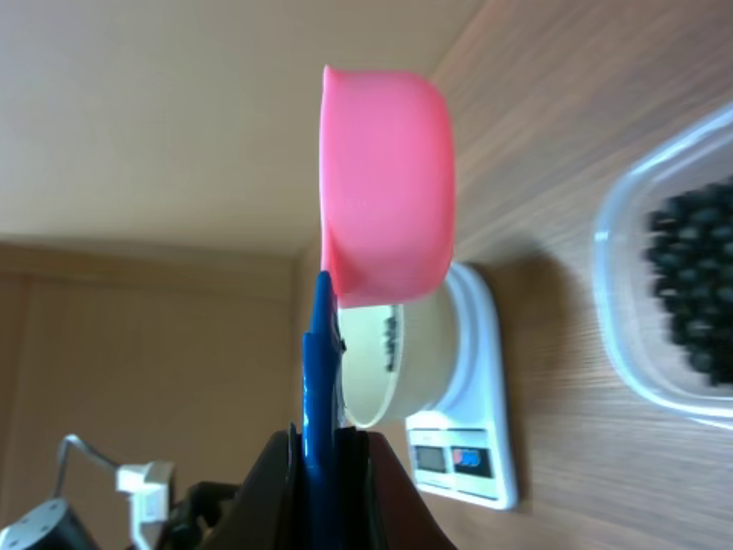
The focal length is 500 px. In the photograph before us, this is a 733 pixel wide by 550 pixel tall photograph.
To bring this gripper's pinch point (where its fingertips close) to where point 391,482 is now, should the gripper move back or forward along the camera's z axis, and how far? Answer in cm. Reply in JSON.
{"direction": "back", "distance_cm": 2.3}

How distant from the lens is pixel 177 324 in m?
1.146

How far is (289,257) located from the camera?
1257 mm

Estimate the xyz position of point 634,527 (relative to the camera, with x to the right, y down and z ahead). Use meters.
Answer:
(0.158, 0.150, 0.302)

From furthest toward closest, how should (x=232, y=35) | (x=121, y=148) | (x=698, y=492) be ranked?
(x=121, y=148) > (x=232, y=35) > (x=698, y=492)

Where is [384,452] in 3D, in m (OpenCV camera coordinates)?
(0.003, 0.029, 0.081)

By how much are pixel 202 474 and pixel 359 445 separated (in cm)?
114.9

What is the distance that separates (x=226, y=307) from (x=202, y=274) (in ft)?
0.336

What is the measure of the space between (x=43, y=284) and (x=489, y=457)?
3.553ft

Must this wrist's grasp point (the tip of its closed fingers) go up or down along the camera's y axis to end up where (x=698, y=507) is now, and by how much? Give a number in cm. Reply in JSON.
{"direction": "down", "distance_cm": 8.7}

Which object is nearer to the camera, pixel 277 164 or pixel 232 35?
pixel 232 35

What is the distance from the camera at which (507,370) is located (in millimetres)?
424

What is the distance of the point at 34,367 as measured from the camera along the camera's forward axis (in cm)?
103.8

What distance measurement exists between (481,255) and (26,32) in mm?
550

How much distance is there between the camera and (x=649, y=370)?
0.736 ft

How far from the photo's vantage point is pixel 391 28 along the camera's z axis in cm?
53.8

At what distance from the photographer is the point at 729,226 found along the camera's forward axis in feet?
0.711

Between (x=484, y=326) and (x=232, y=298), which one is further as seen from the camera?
(x=232, y=298)

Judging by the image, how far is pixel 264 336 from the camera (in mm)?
1199

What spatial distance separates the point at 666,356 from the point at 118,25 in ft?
1.915

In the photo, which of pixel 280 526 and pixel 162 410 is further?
pixel 162 410

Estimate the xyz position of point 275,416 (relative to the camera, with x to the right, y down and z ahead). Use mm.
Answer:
(-217, 335, 1162)

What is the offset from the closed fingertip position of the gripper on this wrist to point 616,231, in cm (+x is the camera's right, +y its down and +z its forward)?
(12.6, -5.6, 15.1)

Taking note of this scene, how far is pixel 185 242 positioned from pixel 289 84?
63.5 cm

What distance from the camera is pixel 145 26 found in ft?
1.708

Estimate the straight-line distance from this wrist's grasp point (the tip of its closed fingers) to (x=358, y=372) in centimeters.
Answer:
43.3

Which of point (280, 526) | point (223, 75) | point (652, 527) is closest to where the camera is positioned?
point (280, 526)
